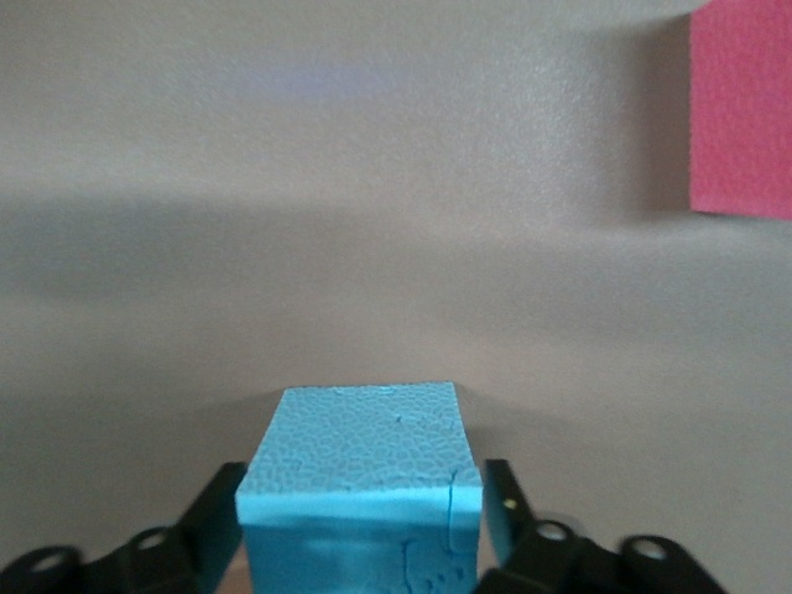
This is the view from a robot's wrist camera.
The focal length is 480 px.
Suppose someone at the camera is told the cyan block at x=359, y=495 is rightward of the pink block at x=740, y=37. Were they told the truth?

no

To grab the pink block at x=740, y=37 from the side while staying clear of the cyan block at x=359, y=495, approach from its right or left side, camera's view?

right

